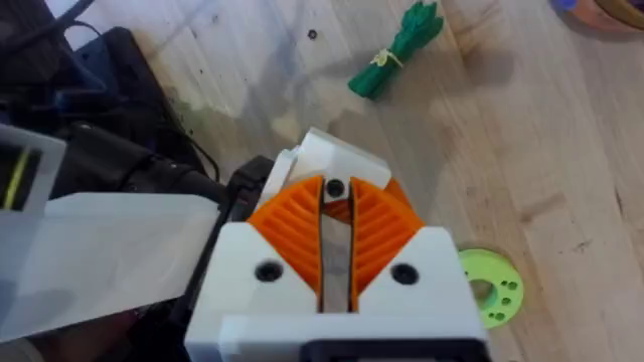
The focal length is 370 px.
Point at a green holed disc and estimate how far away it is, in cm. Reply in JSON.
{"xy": [488, 267], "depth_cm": 37.1}
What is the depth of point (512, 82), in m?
0.342
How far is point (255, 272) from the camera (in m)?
0.113
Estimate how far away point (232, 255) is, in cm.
11.9
